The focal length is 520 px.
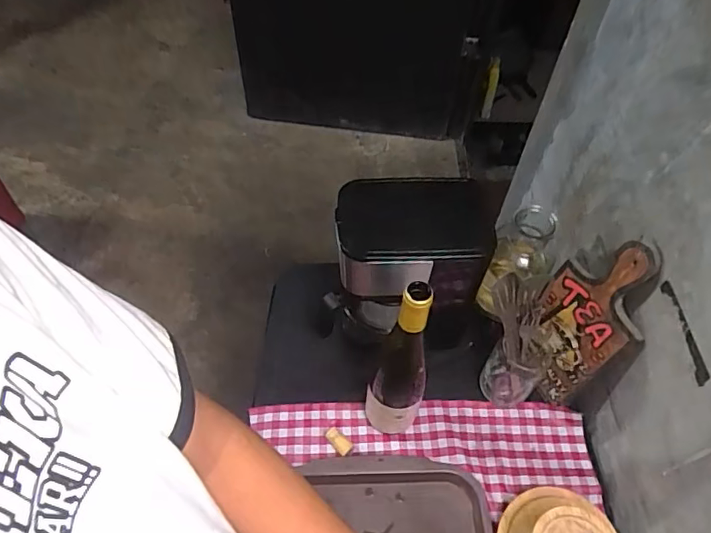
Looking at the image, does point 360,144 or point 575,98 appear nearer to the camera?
point 575,98

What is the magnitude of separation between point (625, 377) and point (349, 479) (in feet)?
1.297

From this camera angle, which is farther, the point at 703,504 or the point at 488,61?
the point at 488,61

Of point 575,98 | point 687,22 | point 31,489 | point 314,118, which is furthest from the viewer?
point 314,118

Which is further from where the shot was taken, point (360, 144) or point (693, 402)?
point (360, 144)

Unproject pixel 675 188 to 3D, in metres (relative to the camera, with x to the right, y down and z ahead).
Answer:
(0.371, -0.090, 0.598)

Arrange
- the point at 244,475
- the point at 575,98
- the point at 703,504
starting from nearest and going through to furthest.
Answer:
the point at 244,475 → the point at 703,504 → the point at 575,98

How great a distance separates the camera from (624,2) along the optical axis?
2.435 ft

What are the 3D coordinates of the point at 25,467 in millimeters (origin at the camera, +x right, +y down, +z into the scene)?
(-134, 82, 217)

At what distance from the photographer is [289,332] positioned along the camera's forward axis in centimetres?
83.9

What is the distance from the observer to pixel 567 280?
731mm

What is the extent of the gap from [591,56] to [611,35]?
0.062 m

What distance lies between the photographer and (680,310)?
1.938ft

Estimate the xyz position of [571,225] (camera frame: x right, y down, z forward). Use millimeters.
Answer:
(357, -68, 859)

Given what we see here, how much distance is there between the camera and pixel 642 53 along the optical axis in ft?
2.233

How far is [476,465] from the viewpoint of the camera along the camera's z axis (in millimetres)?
735

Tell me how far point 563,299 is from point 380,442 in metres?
0.333

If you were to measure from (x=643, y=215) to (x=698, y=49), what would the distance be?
197 mm

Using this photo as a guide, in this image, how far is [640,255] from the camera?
63.4 centimetres

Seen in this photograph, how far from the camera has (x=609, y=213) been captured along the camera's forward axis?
0.751 metres

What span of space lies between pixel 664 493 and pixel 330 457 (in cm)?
41.9

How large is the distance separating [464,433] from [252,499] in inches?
17.57

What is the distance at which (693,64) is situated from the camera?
584mm
